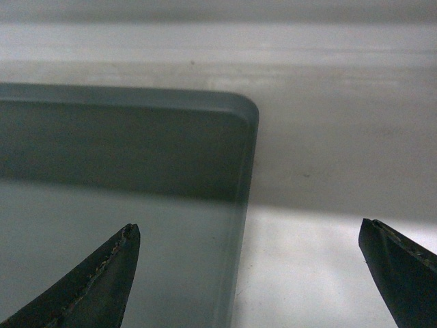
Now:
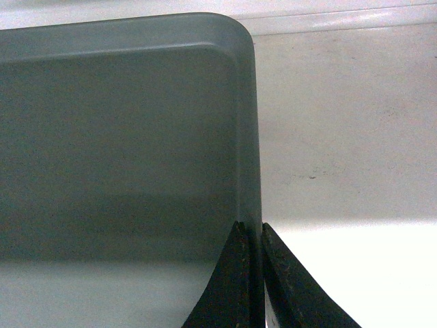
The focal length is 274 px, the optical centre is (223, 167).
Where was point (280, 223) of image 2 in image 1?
[274, 210]
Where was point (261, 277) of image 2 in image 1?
on the gripper
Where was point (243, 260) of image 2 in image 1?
on the gripper
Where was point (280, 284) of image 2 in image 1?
on the gripper
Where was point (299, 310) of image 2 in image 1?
on the gripper
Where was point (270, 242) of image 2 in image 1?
on the gripper
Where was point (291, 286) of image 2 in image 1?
on the gripper
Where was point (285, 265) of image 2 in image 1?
on the gripper
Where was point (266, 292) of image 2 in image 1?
on the gripper
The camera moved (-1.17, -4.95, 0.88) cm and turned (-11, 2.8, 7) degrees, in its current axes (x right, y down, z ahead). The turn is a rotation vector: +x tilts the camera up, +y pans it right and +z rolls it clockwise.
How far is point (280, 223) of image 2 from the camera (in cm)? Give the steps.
Match in image 1: (274, 210)
Lens distortion: small
Corrected for the turn = (274, 210) rotated by (11, -2.8, -7) degrees = (261, 151)
Parallax in y = 151 - 223 = -72 px
Pixels from centre = 151 - 167 = -16 px
Depth = (focal length * move down - pixels from centre * move ahead) / parallax = (274 * (-4.95) - (-16) * 0.88) / (-72) = (-1356.3 - (-14.08)) / (-72) = -1342.22 / (-72) = 18.6 cm
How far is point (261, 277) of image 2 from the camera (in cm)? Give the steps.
Match in image 1: it moves with the camera, so can't triangulate
Estimated depth: about 8.5 cm
